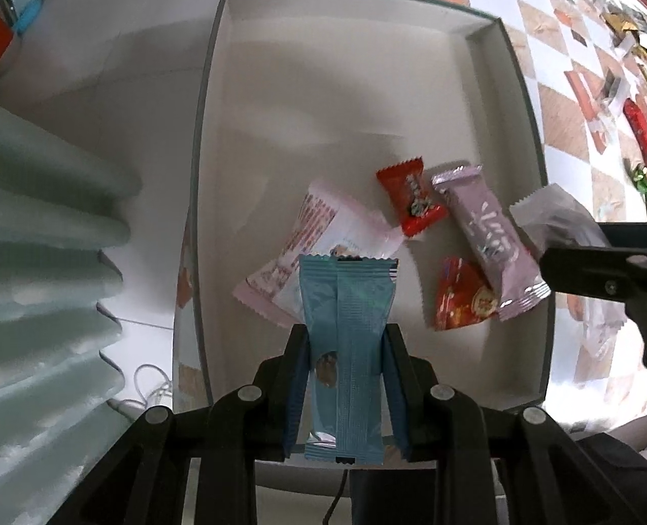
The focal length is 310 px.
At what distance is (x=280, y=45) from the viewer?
0.17m

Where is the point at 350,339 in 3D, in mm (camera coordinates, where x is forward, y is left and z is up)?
(110, -10, -28)

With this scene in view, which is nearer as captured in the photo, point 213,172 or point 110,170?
point 213,172

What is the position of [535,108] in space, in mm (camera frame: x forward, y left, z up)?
(186, -169, 125)

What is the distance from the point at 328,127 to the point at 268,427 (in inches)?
6.28

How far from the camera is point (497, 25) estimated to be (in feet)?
0.51

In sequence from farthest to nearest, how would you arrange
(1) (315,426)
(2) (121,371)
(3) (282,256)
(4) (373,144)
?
(2) (121,371)
(4) (373,144)
(3) (282,256)
(1) (315,426)

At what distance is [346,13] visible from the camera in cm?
16.8

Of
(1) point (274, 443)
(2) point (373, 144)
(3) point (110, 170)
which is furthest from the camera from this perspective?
(3) point (110, 170)

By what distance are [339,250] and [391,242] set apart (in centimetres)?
2.9

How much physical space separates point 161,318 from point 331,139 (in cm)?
71.8

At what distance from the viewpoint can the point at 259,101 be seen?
0.556 ft

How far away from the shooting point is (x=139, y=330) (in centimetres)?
70.5

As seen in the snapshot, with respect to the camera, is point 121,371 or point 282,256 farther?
point 121,371

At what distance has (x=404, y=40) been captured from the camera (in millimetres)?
177

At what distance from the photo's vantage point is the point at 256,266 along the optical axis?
168mm

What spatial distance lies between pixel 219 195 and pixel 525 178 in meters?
0.19

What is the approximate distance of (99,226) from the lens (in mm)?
594

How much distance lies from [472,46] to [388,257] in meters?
0.19

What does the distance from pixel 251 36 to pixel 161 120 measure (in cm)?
72.6

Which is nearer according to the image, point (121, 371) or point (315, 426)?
point (315, 426)

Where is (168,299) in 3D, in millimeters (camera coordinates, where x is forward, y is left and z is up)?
(716, 393, -94)

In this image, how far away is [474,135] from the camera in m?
0.18
